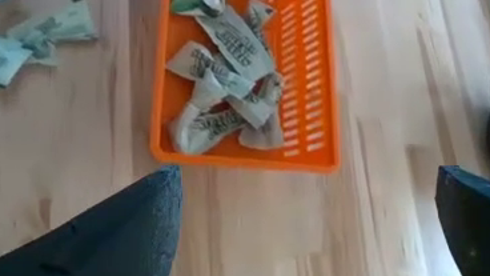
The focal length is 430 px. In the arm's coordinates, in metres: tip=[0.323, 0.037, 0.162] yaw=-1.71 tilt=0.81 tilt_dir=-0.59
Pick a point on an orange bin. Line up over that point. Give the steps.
Orange bin: pixel (306, 67)
Where the gripper would land: (169, 229)
Offset right in the image ≈ 0.079 m
Offset up in the image ≈ 0.108 m
Image right, in the arm's axes = (cos(yaw), sin(yaw)) = (cos(-1.71), sin(-1.71)) = (-0.139, -0.990)
Image up, in the arm's axes = (-sin(yaw), cos(yaw)) = (0.990, -0.139)
Move = offset right × image right + offset up × image up = 0.079 × (-0.139, -0.990) + 0.108 × (0.990, -0.139) = (0.096, -0.093) m
Target = tip + move = (0.323, 0.037) + (0.096, -0.093) = (0.419, -0.056) m
Length of the move = √(0.096² + (-0.093)²) = 0.134 m
Lined up to begin with (within 0.02 m)? 0.134 ≥ 0.02, so no
